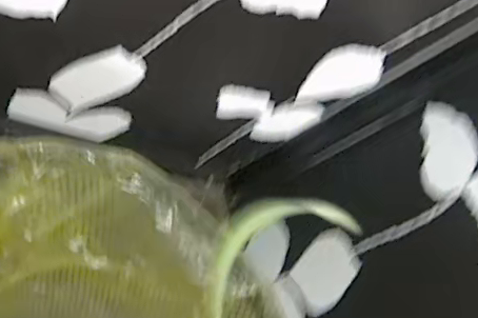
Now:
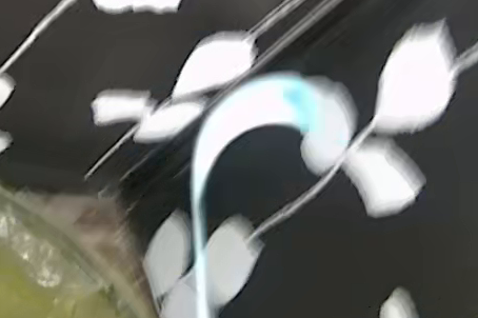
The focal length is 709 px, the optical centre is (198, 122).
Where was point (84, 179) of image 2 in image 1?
[194, 168]
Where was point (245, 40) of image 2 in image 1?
[377, 55]
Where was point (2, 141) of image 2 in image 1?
[124, 121]
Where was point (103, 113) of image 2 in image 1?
[225, 107]
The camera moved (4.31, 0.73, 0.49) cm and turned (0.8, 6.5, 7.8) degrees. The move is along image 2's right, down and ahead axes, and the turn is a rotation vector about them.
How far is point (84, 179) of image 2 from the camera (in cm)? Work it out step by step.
Match in image 1: (194, 168)
Lens distortion: small
Without the rotation = (194, 168) rotated by (-0.8, -6.5, -7.8) degrees = (120, 184)
Parallax in x = 120 - 84 = 36 px
Pixels from centre = 120 - 198 = -78 px
Depth = (focal length × move right - pixels from centre × move ahead) / parallax = (709 × 4.31 - (-78) × 0.49) / 36 = (3055.79 - (-38.22)) / 36 = 3094.01 / 36 = 85.9 cm
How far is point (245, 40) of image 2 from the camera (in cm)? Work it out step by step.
Match in image 1: (377, 55)
Lens distortion: small, but non-square pixels can throw off triangulation
Depth by eye ≈ 75.2 cm
